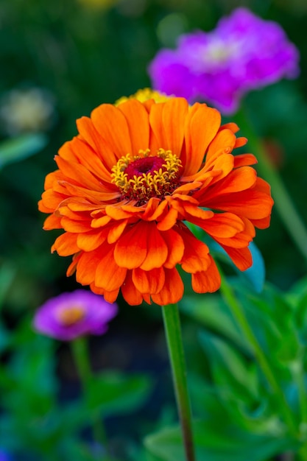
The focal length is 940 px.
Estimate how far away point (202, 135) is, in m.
0.318
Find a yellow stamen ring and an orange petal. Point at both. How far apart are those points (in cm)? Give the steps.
Yellow stamen ring: pixel (146, 174), depth: about 32.6 cm
Orange petal: pixel (199, 136), depth: about 31.9 cm
Gap in the image plane: about 2.2 cm
Depth gap = 32.6 - 31.9 = 0.7 cm
Total distance = sqrt(gap in the image plane^2 + depth gap^2) = sqrt(2.2^2 + 0.7^2) = 2.3 cm
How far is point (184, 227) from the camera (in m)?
0.311
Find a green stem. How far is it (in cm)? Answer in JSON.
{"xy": [258, 353], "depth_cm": 35.2}
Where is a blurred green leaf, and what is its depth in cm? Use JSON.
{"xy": [230, 367], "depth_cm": 43.2}
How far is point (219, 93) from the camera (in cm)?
52.7
